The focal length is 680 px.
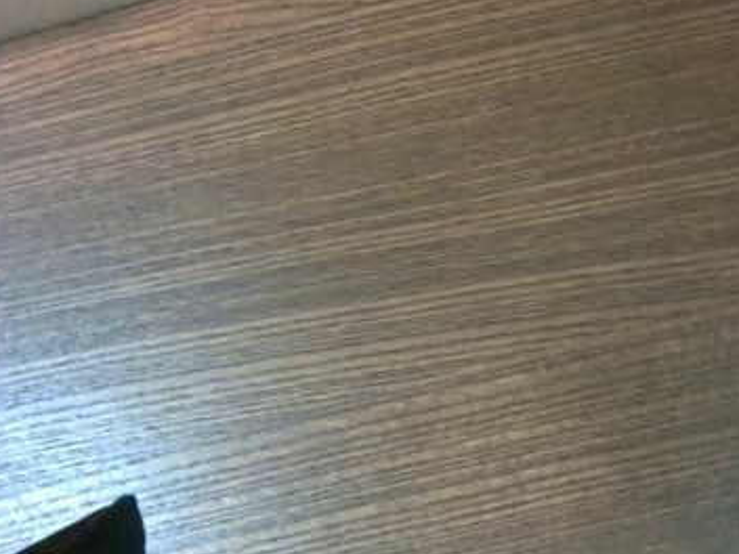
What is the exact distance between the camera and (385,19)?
216 mm

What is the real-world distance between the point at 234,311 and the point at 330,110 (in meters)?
0.068

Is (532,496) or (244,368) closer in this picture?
(532,496)

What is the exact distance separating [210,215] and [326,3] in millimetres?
76

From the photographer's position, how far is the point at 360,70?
21.5 centimetres

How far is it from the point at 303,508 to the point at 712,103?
0.171 metres

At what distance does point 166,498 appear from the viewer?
0.685 feet

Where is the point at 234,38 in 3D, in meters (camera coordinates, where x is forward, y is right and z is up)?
(0.224, -0.041, 0.075)

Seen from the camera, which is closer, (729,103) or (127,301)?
(729,103)

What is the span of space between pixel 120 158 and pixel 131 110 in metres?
0.016

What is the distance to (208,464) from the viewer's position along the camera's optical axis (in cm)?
20.8

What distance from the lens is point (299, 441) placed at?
20.3 cm

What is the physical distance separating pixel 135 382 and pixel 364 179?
9.2 centimetres

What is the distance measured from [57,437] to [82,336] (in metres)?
0.031

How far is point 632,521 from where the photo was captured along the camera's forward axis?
0.182 m

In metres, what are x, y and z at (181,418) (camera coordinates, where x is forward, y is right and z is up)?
(0.211, -0.055, -0.042)

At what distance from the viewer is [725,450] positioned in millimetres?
179

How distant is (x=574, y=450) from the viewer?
0.615 feet

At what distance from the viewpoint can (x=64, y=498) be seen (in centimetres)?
21.5

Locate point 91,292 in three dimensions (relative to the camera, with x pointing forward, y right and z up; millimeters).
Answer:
(222, -83, -5)
